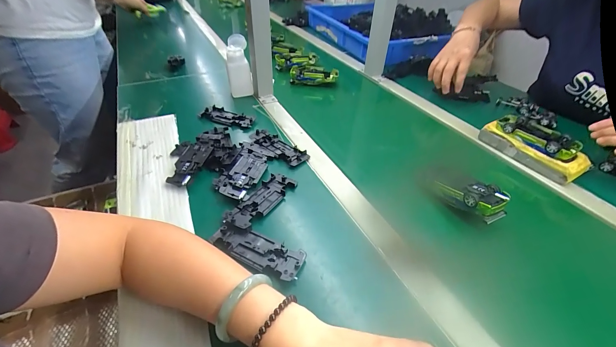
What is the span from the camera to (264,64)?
752 mm

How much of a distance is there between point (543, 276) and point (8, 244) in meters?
0.830

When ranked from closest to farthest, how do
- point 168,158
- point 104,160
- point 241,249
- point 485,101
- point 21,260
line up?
point 21,260
point 241,249
point 168,158
point 485,101
point 104,160

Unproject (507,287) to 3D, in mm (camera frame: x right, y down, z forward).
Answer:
(456, 261, 624)

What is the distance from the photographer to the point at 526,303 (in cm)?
60.8

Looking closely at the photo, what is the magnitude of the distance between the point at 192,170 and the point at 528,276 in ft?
2.378

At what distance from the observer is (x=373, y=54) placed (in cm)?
78.9

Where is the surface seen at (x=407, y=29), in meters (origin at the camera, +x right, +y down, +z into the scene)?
(0.315, -0.455, 0.863)

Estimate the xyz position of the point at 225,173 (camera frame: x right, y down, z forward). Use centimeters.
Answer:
(-13.6, 0.0, 44.9)

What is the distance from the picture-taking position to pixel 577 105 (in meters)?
0.605

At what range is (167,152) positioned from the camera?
0.497 meters

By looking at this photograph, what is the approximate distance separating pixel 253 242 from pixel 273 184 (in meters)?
0.112

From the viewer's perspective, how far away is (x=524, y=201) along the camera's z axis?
53.9 centimetres

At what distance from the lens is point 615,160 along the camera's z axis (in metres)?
0.486

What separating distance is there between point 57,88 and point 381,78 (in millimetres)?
901

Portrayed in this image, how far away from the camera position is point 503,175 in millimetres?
547

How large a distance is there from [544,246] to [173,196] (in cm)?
71.9

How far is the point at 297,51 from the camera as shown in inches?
33.22

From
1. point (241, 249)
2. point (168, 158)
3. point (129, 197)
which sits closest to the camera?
point (241, 249)

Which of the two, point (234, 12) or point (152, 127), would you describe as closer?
point (152, 127)

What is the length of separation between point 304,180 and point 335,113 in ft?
1.445

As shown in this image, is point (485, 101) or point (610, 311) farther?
point (485, 101)

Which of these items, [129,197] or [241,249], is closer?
[241,249]
